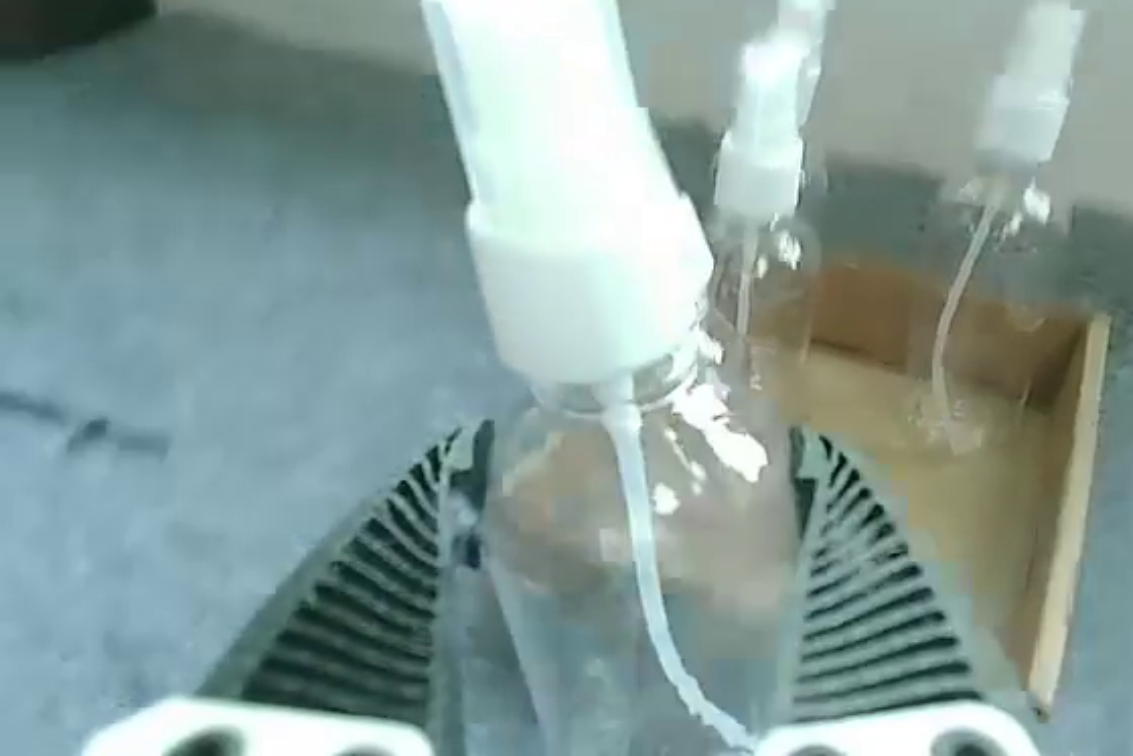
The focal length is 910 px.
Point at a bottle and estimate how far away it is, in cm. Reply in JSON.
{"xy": [994, 228], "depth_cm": 27.7}
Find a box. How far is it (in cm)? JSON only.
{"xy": [998, 511], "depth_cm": 29.6}
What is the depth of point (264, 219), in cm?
45.6
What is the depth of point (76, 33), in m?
0.662
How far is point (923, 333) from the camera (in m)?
0.310
